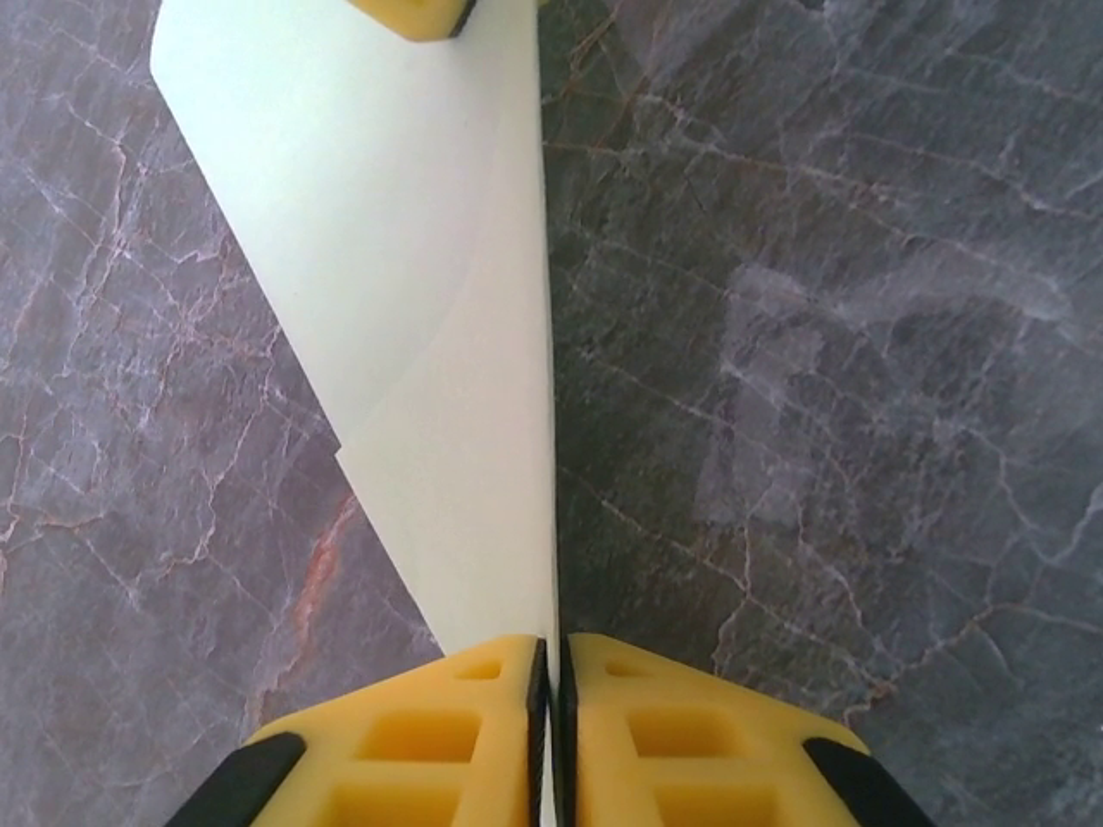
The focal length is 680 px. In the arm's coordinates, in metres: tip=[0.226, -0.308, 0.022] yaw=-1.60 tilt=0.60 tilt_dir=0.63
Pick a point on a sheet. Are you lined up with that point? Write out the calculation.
Sheet: pixel (429, 257)
Spot straight below the gripper: (574, 646)
Offset right in the picture ≈ -0.026 m
Offset up in the picture ≈ 0.061 m
Picture right, in the arm's axes = (cos(yaw), sin(yaw)) = (cos(-1.60), sin(-1.60)) = (-0.029, -1.000)
Picture up, in the arm's axes = (-sin(yaw), cos(yaw)) = (1.000, -0.029)
Move = offset right × picture right + offset up × picture up = -0.026 × (-0.029, -1.000) + 0.061 × (1.000, -0.029) = (0.062, 0.024) m
New position = tip + move = (0.226, -0.308) + (0.062, 0.024) = (0.288, -0.284) m
Length of the move = √(0.062² + 0.024²) = 0.066 m
Lined up (within 0.02 m)? 0.066 ≥ 0.02, so no
